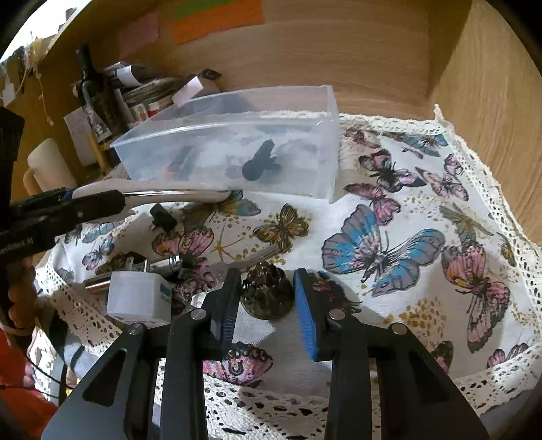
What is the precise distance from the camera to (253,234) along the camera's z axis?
163 millimetres

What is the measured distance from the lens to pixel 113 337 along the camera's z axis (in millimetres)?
107

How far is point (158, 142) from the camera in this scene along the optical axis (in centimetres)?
17.8

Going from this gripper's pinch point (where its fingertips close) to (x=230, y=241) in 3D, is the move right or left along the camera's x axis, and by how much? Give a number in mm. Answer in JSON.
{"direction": "left", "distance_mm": 29}

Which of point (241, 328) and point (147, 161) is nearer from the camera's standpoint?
point (241, 328)

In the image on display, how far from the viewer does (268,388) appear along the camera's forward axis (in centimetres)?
8.4

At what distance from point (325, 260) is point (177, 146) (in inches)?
6.46

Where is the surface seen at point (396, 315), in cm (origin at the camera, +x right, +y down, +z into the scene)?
(6.7, 4.7, 8.5)

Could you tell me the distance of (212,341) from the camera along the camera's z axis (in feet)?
0.21

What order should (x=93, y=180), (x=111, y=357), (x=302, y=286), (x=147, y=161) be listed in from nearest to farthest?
1. (x=111, y=357)
2. (x=302, y=286)
3. (x=147, y=161)
4. (x=93, y=180)

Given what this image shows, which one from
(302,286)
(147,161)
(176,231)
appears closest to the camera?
(302,286)

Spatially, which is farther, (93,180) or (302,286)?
(93,180)

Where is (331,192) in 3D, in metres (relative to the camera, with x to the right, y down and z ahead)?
(0.056, -0.028, 0.173)

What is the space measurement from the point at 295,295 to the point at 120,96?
1.463 ft

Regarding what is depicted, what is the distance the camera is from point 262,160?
0.559 feet

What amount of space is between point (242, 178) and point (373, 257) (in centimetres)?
13.2

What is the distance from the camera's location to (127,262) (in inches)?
6.14

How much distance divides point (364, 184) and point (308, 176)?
2.51 inches

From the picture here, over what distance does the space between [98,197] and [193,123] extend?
0.878ft

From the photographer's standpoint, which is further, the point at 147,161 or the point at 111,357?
the point at 147,161

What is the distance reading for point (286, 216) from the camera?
0.17 meters

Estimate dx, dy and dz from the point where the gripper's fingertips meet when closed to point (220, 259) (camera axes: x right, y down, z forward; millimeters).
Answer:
(-35, -11, 21)

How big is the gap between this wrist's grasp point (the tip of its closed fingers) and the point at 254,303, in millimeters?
25

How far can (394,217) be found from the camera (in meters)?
0.15

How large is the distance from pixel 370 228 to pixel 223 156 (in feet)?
0.45

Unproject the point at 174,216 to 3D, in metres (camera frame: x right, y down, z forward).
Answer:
(-0.089, -0.008, 0.191)

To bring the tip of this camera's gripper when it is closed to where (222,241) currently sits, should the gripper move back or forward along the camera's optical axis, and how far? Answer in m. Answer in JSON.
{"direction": "forward", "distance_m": 0.033}
